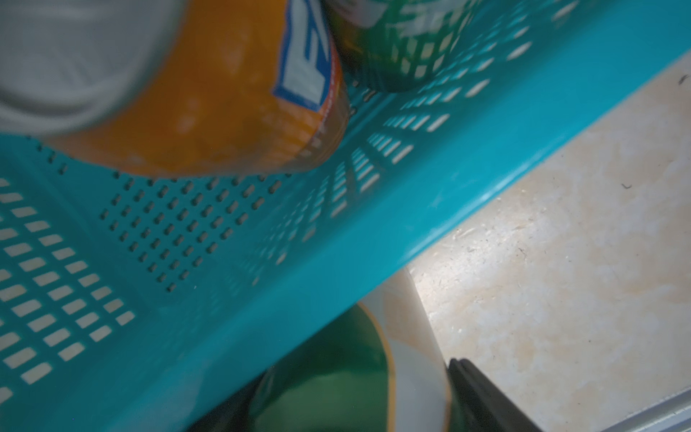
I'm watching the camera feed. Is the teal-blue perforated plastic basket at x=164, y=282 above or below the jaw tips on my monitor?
above

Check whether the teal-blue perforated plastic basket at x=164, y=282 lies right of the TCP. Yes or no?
no

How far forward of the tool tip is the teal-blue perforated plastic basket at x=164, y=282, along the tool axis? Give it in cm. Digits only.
7.2

